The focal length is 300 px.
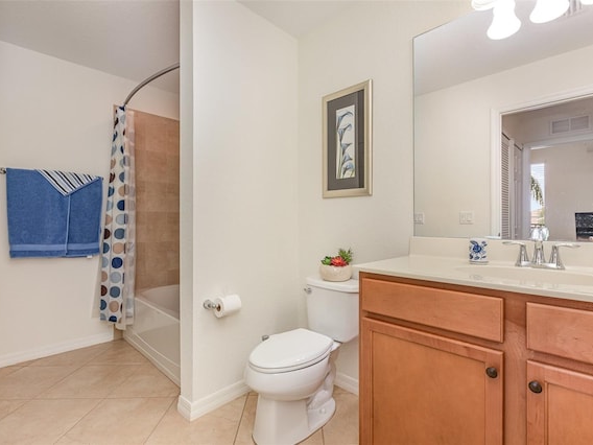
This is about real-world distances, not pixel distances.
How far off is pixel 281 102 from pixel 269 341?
1.54 m

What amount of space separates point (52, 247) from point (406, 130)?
2.74 meters

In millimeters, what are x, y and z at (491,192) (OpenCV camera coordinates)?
(920, -140, 1375)

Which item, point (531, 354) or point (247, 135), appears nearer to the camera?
point (531, 354)

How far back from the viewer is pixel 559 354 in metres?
0.77

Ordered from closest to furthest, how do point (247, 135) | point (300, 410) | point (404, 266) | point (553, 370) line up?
point (553, 370)
point (404, 266)
point (300, 410)
point (247, 135)

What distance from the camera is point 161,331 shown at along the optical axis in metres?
2.18

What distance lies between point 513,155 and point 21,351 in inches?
136

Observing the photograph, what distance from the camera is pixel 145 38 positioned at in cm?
224

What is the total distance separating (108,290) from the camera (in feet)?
8.31

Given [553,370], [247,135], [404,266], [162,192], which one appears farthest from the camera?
[162,192]

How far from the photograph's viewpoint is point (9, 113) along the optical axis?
2307 millimetres

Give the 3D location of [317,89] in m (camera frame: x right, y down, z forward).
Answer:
(0.15, -0.91, 2.04)

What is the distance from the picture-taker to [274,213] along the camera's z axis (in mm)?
2041

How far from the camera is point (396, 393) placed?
1109mm

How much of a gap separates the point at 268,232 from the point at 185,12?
134cm

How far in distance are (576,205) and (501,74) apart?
663mm

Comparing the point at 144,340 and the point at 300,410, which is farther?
the point at 144,340

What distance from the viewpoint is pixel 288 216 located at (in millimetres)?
2129

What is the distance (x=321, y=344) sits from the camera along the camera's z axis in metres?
1.49

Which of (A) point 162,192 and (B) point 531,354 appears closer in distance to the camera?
(B) point 531,354

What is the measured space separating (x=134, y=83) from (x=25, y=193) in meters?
1.33

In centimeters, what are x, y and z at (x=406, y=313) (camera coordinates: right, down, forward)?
(40, 33, 107)
